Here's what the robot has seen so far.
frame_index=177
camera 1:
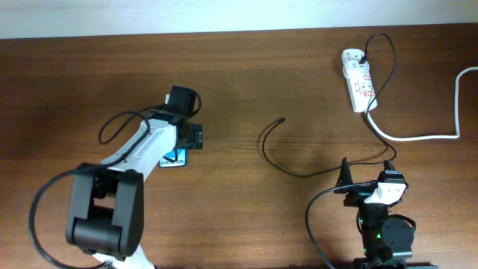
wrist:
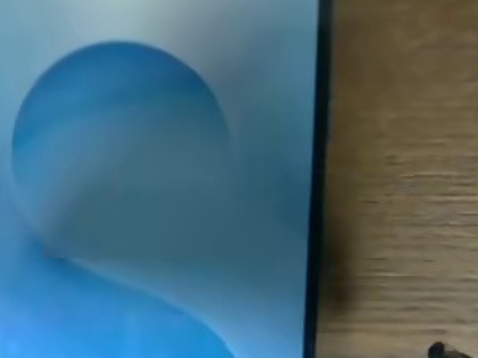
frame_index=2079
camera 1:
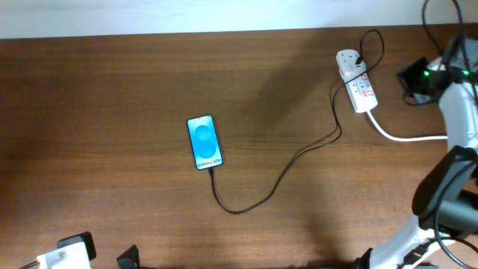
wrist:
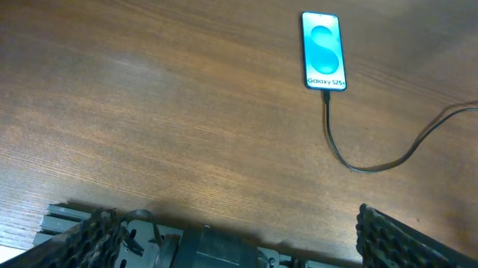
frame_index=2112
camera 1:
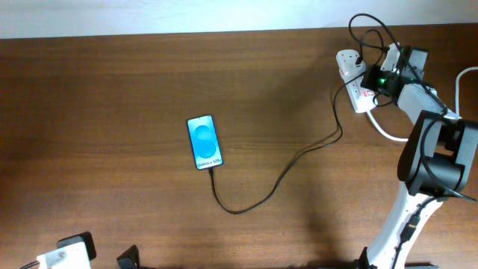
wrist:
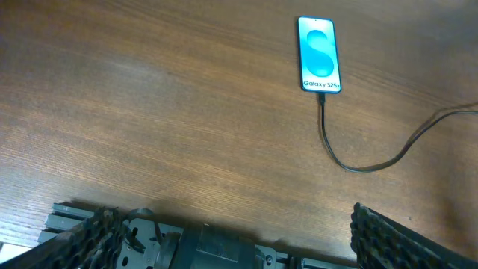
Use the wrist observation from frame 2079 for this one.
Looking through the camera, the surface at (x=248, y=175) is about 381 mm away.
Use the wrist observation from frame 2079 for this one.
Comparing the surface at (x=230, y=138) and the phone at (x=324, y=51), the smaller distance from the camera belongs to the surface at (x=230, y=138).
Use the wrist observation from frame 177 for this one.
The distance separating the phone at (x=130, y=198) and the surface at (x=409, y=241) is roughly 54 mm.
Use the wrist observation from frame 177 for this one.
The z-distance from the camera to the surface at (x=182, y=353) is 116 mm.
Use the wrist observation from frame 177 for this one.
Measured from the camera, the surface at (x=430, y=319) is 119 mm away.
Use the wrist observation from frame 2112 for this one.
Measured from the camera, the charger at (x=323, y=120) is 428 mm away.
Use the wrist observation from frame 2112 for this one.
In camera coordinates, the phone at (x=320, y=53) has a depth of 456 mm.
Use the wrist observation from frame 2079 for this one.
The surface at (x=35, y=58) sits 380 mm from the camera.
